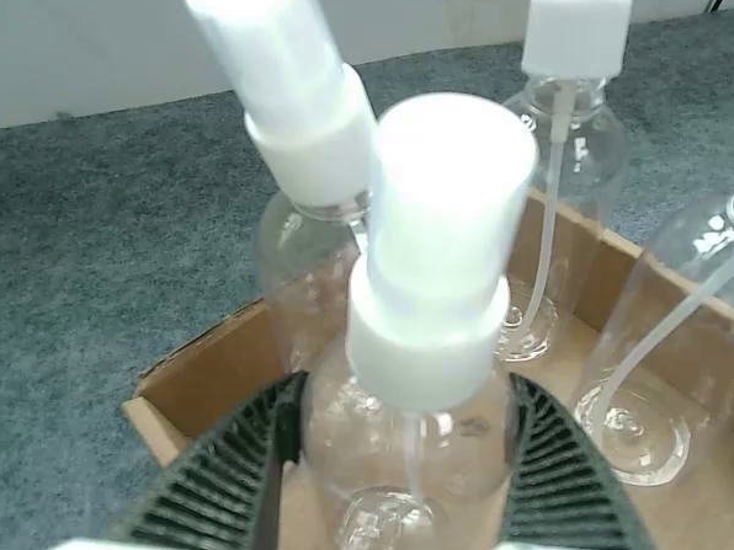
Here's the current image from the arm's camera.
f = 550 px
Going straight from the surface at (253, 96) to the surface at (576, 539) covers 83 mm.
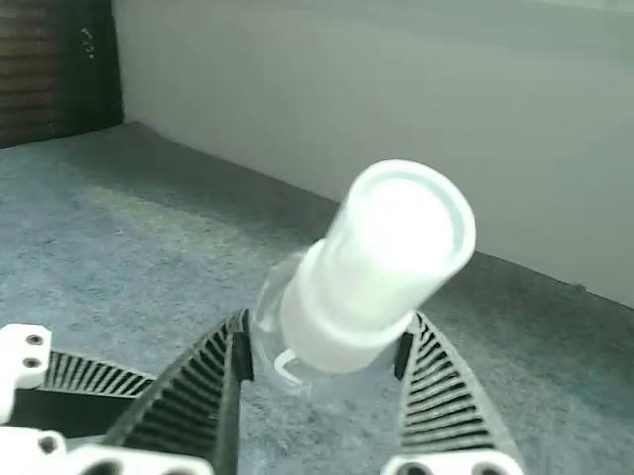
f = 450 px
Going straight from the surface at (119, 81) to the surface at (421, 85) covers 502 mm.
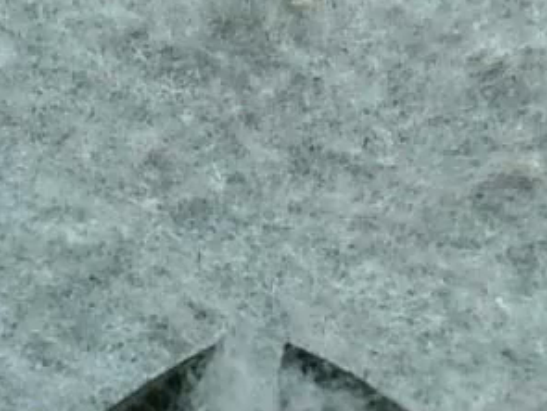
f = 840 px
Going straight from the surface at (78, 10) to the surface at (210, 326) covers 57 mm.
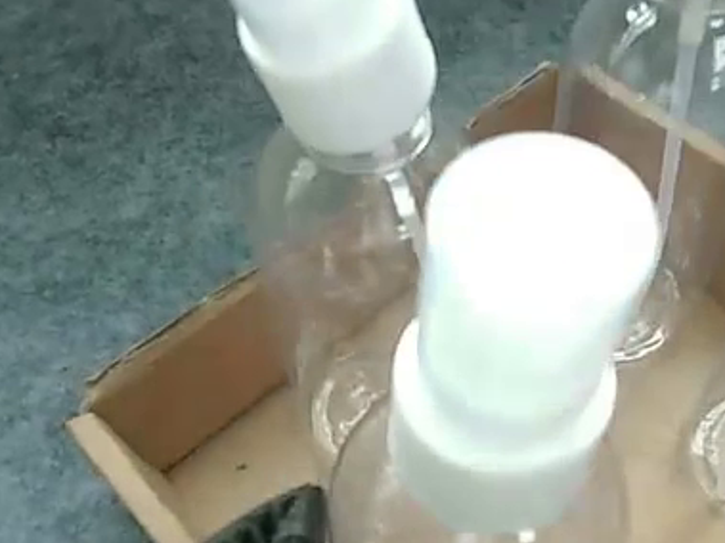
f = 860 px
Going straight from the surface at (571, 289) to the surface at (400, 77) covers 58 mm.
